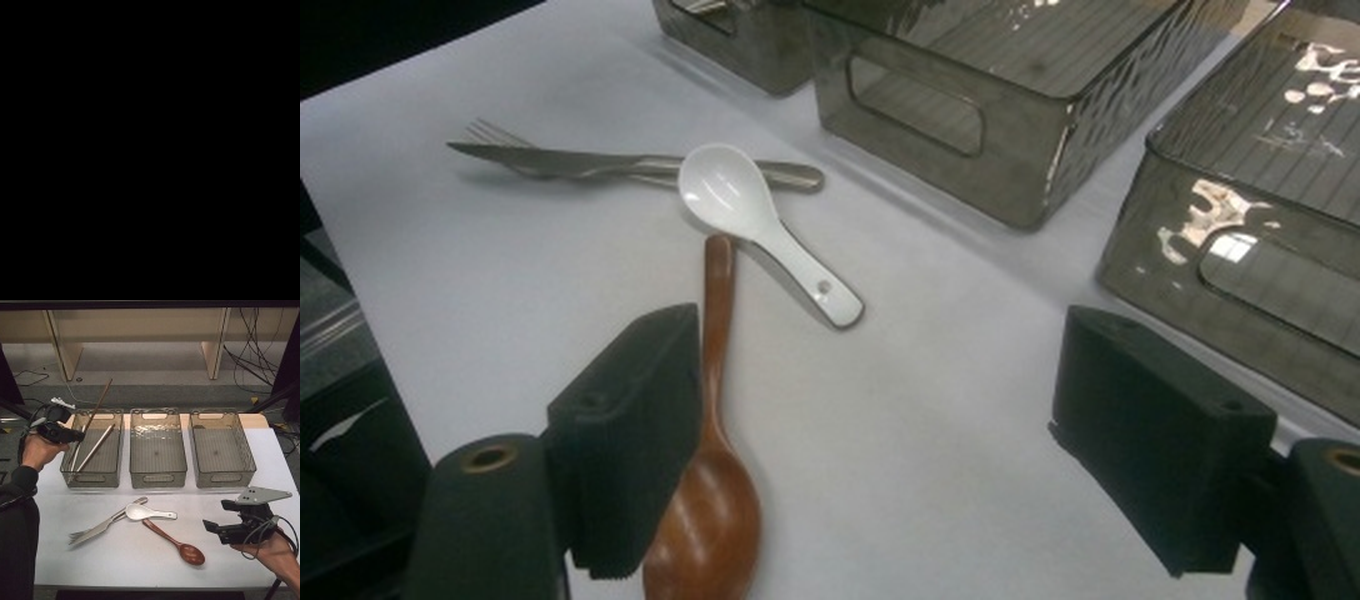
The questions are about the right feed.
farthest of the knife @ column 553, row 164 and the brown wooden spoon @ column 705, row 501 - The knife.
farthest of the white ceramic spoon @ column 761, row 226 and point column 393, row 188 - Point column 393, row 188.
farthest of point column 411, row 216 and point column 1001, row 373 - Point column 411, row 216.
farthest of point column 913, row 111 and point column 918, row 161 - Point column 913, row 111.
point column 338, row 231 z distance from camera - 32.7 cm.
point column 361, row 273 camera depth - 30.3 cm.
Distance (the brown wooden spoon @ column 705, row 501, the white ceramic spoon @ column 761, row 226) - 13.8 cm.
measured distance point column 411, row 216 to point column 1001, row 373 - 35.1 cm.
